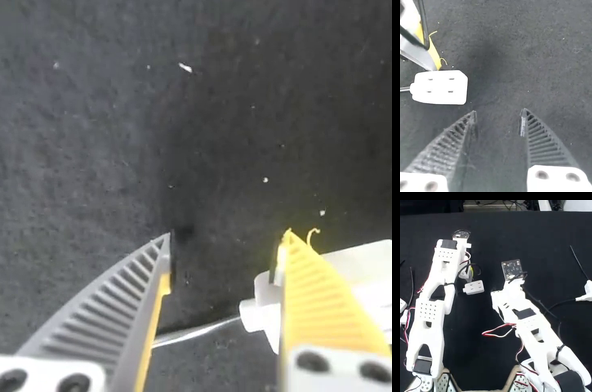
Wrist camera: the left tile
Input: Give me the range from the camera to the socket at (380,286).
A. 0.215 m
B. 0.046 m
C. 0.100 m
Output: C
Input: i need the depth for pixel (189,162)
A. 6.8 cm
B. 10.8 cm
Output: B
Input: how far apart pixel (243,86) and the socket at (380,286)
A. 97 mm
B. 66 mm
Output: B
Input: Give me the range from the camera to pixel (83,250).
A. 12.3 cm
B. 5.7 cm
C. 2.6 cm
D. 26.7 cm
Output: A
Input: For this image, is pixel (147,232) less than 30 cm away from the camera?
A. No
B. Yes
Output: B
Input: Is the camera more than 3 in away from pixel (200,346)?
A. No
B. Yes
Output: B
